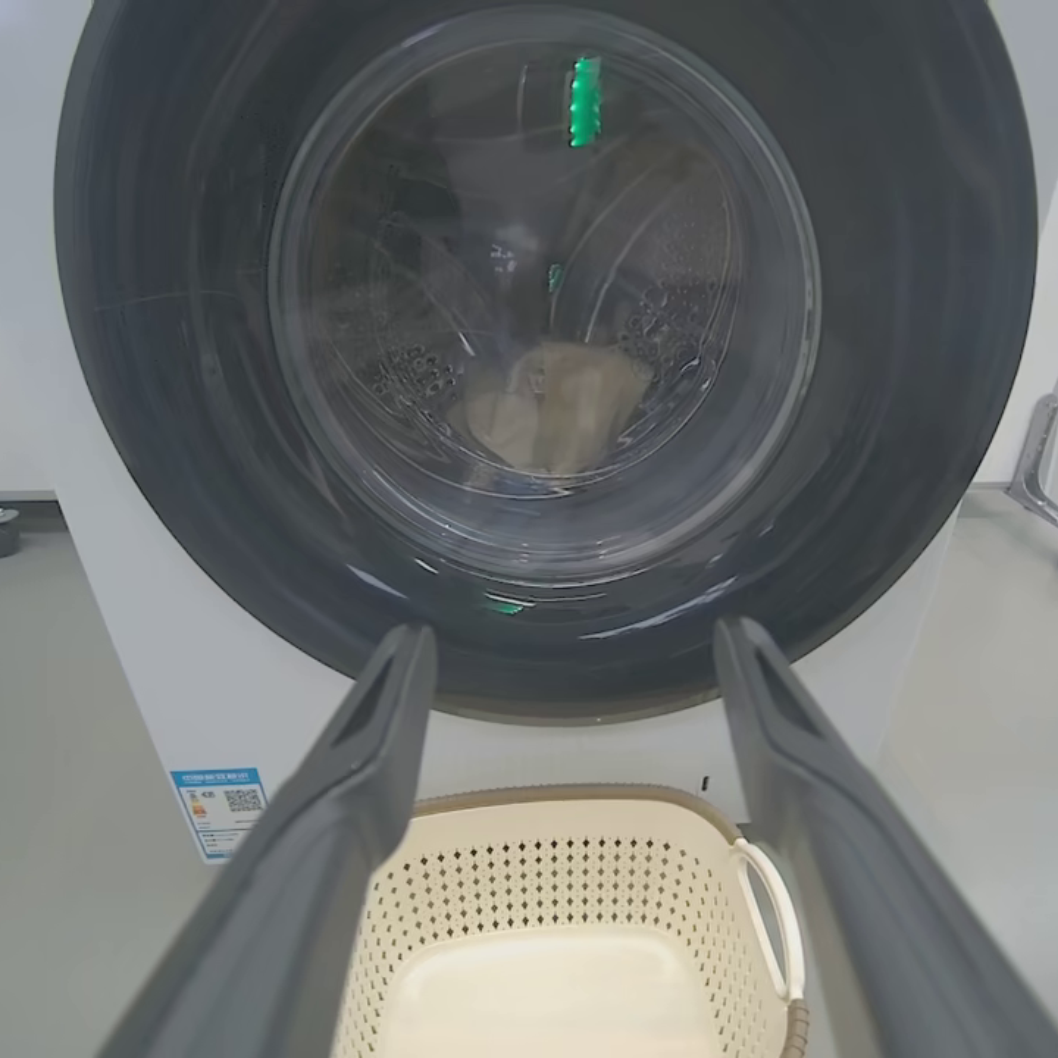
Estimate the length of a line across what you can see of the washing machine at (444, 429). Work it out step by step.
Actual span ≈ 53.5 cm
Opposite edges: (36, 429), (992, 429)
Apparent span = 992 - 36 = 956 px
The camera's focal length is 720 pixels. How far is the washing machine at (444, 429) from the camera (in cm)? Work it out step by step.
Depth = focal length · actual span / apparent span = 720 · 53.5 / 956 = 40.3 cm
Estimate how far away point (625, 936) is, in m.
0.53
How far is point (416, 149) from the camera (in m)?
0.38
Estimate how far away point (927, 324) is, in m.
0.38
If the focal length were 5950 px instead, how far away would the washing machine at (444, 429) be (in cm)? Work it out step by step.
Depth = focal length · actual span / apparent span = 5950 · 53.5 / 956 = 333.0 cm
